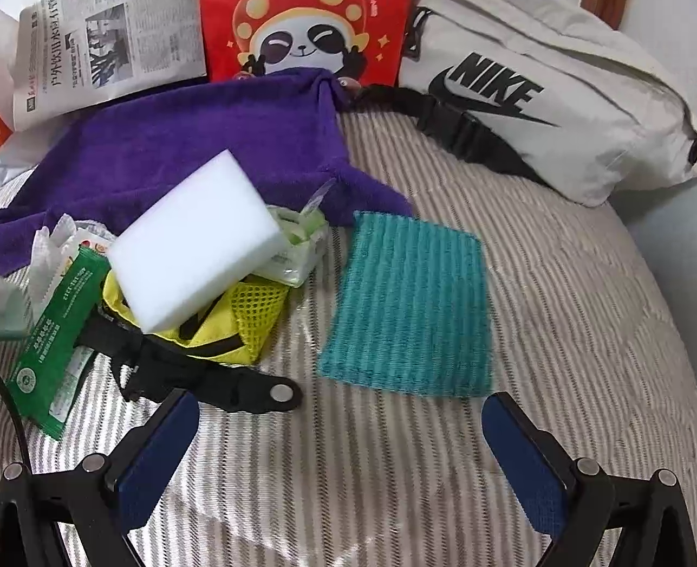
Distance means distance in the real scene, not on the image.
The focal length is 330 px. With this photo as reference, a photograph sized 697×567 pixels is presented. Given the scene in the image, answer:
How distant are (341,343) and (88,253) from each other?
186mm

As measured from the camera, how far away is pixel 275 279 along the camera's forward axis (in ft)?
0.558

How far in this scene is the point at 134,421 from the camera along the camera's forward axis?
141mm

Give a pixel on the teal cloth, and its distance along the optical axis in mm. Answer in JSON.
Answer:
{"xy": [408, 308], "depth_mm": 175}

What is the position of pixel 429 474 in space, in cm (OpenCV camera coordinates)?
(4.0, 9.2, 13.9)

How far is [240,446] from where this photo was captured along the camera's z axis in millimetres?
142

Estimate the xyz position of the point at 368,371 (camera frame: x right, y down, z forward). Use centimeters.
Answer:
(1.0, 4.2, 15.6)

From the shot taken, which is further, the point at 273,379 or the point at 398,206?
the point at 398,206

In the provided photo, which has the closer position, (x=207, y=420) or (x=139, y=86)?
(x=207, y=420)

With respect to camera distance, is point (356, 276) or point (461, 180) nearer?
point (356, 276)

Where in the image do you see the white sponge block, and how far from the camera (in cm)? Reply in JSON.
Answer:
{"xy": [196, 243], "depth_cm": 13.1}

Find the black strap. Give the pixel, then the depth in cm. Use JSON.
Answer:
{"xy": [204, 378], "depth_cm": 15.4}

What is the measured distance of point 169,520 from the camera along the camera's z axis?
0.113 meters

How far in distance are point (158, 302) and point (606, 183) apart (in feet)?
1.253

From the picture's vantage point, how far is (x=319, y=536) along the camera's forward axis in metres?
0.119

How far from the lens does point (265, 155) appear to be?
0.272 metres

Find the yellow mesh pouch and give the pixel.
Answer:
(248,319)

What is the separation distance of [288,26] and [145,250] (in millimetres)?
301

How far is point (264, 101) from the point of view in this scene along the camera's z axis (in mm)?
322

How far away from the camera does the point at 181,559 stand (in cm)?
10.2

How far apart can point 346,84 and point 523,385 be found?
1.158ft
